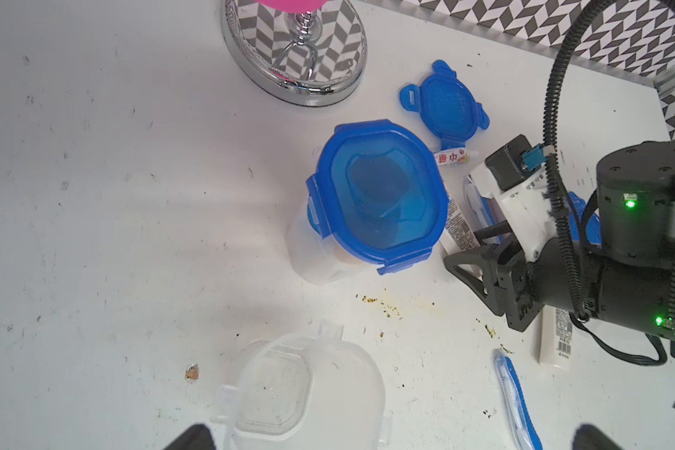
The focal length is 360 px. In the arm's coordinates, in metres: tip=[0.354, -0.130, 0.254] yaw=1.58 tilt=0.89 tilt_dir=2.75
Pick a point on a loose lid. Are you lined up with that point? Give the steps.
Loose lid: pixel (445, 104)
Spot straight below the gripper: (253, 386)
Gap right in the picture ≈ 0.196 m
Gap up in the picture ≈ 0.299 m
Picture right, in the arm's axes = (cos(yaw), sin(yaw)) = (cos(1.58), sin(1.58)) = (-0.009, 1.000)
Picture up, in the arm's axes = (-sin(yaw), cos(yaw)) = (-1.000, -0.009)
Move = gap right × picture right + gap up × picture up = 0.196 × (-0.009, 1.000) + 0.299 × (-1.000, -0.009) = (-0.301, 0.193) m
Goal = tip + move = (0.354, -0.130) + (-0.301, 0.193) = (0.053, 0.063) m
Length of the move = √((-0.301)² + 0.193²) = 0.358 m
Lined up (within 0.02 m)? 0.358 ≥ 0.02, so no
